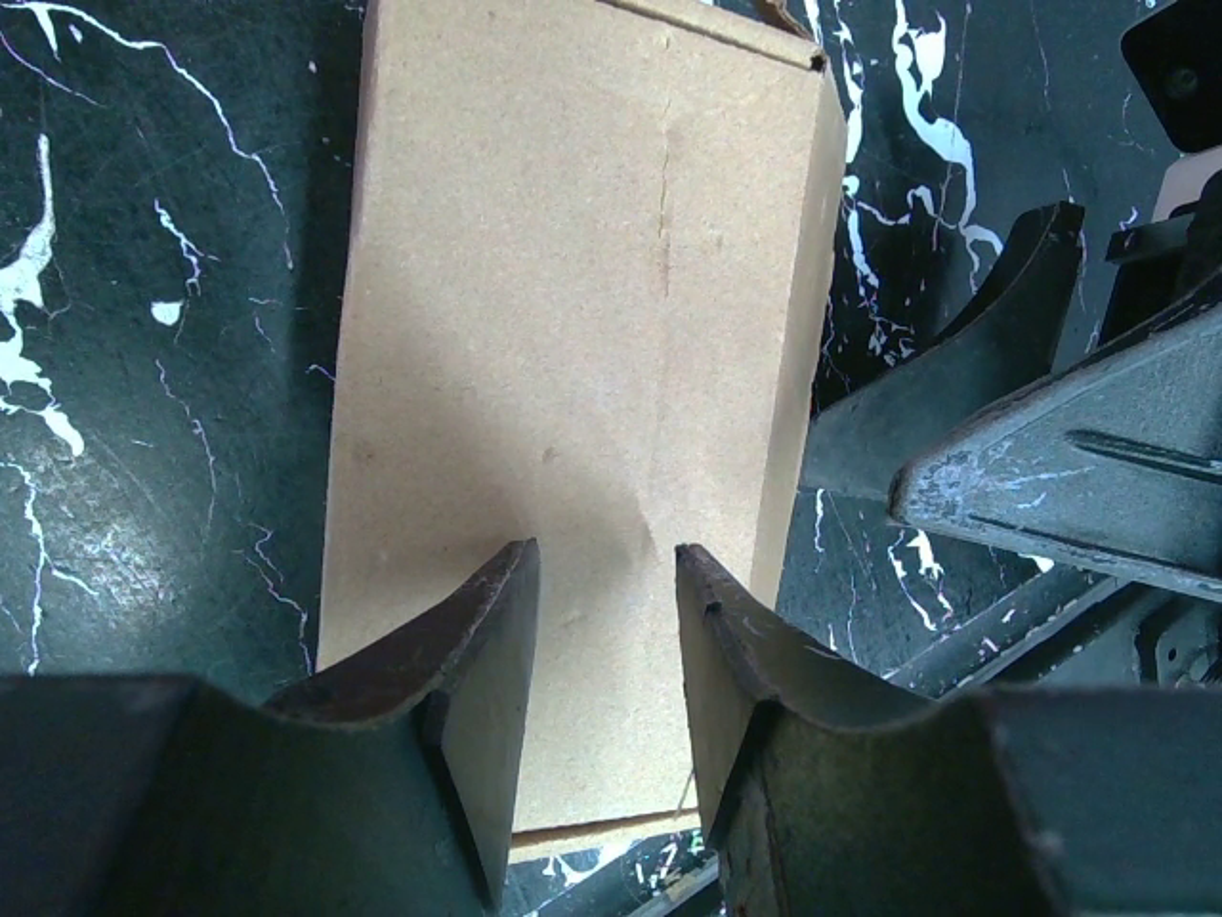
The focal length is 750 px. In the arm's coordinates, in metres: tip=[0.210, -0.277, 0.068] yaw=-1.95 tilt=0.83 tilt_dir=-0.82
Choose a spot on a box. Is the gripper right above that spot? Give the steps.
Box: at (596, 205)
Going straight down, the gripper lands at: (589, 553)
Gap right in the picture ≈ 0.000 m
Gap up in the picture ≈ 0.070 m
Picture right, in the arm's axes = (cos(yaw), sin(yaw)) = (cos(-1.95), sin(-1.95)) = (-0.370, -0.929)
Picture up, in the arm's axes = (-sin(yaw), cos(yaw)) = (0.929, -0.370)
Move = gap right × picture right + gap up × picture up = 0.000 × (-0.370, -0.929) + 0.070 × (0.929, -0.370) = (0.065, -0.026) m
Goal = tip + move = (0.210, -0.277) + (0.065, -0.026) = (0.275, -0.303) m
Distance to move = √(0.065² + (-0.026)²) = 0.070 m
Lined up (within 0.02 m)? 0.070 ≥ 0.02, so no
